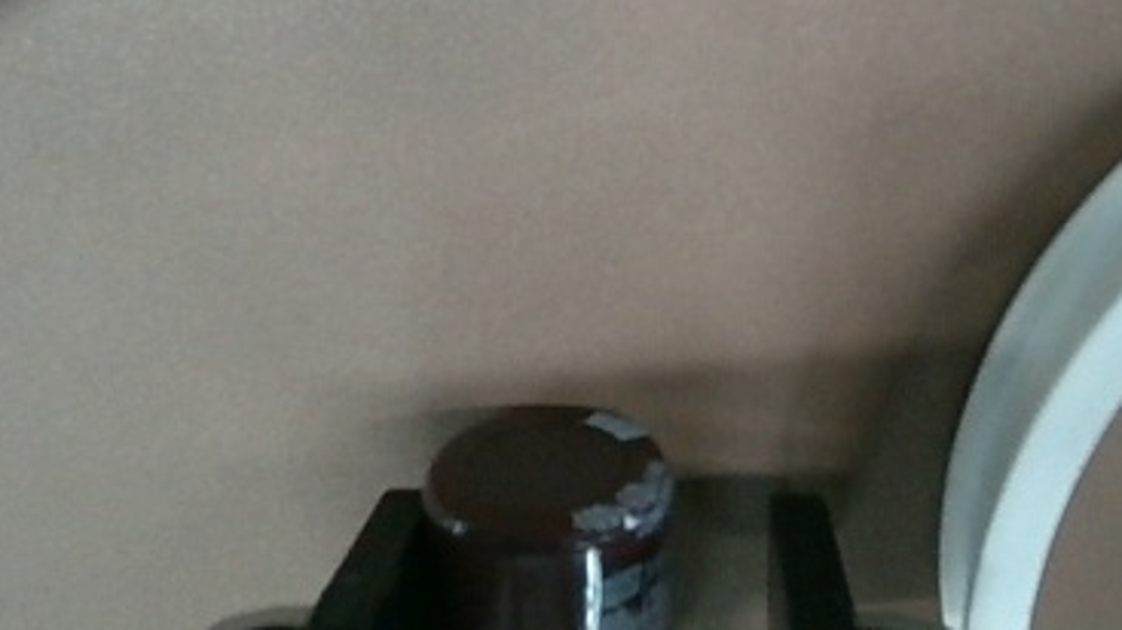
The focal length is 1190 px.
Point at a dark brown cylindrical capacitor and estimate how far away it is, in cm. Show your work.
Position in the image: (545, 496)
Opposite edges: (447, 628), (668, 628)
Size in pixels = 668 - 447 = 221 px
True size ≈ 2.7 cm
Depth = focal length · true size / size in pixels = 1190 · 2.7 / 221 = 14.5 cm
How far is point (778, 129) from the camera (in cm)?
14.4
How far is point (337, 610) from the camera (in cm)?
12.8
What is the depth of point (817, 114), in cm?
14.3
